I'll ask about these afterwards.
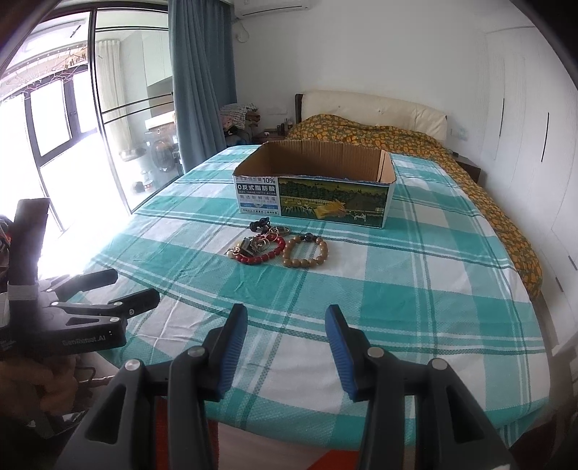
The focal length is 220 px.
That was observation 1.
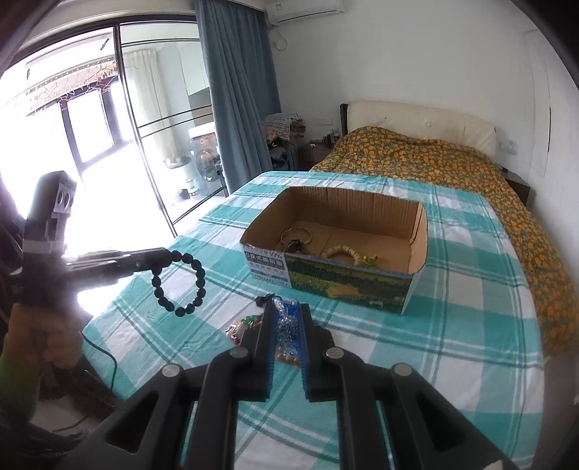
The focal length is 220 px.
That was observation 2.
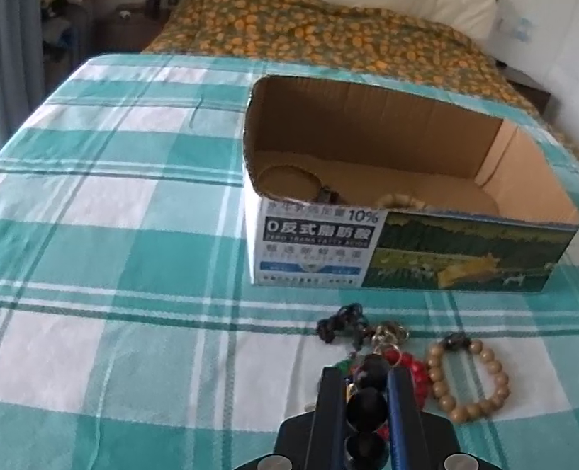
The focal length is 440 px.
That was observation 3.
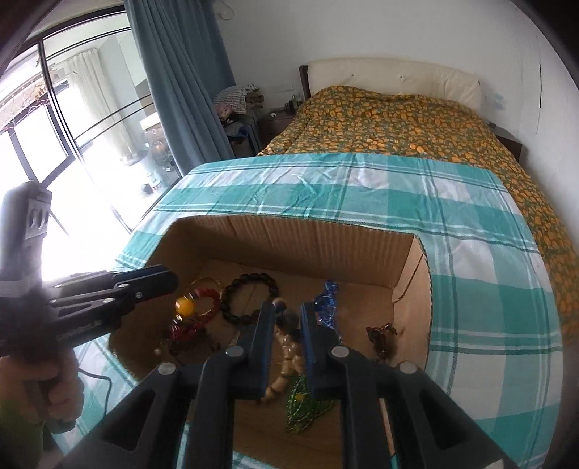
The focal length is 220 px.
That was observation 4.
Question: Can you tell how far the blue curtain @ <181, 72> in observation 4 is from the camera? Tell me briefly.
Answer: I'd estimate 1145 millimetres.

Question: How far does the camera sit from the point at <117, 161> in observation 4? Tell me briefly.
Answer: The point at <117, 161> in observation 4 sits about 2111 millimetres away.

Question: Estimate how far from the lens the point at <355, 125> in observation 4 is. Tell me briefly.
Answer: Its depth is about 1347 millimetres.

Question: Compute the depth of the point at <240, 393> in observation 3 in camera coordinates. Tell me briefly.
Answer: Looks like 259 millimetres.

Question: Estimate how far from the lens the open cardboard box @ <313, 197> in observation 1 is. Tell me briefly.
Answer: Roughly 364 millimetres from the viewpoint.

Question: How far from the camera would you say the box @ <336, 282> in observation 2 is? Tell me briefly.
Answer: That's 313 millimetres.

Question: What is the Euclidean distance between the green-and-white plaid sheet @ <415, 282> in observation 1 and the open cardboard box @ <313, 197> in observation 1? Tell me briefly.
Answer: Straight line: 211 millimetres.

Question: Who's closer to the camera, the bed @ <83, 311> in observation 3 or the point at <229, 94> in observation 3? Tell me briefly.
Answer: The bed @ <83, 311> in observation 3 is nearer.

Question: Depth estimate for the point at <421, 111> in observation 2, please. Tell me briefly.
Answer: It's about 1557 millimetres away.

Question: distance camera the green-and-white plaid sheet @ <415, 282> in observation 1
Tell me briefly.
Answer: Its depth is about 268 millimetres.

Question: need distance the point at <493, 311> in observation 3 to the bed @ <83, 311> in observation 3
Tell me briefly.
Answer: They're about 328 millimetres apart.

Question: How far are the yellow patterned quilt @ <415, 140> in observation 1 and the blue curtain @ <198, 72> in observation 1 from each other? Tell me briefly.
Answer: roughly 2175 millimetres

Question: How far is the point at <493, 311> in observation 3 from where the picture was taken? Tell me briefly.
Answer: Its depth is about 343 millimetres.

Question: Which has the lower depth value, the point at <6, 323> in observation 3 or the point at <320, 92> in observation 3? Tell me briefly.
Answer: The nearer one is the point at <6, 323> in observation 3.

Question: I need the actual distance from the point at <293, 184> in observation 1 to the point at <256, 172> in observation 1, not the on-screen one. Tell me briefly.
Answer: Roughly 171 millimetres.

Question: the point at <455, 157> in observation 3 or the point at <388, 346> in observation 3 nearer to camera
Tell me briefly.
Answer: The point at <388, 346> in observation 3.

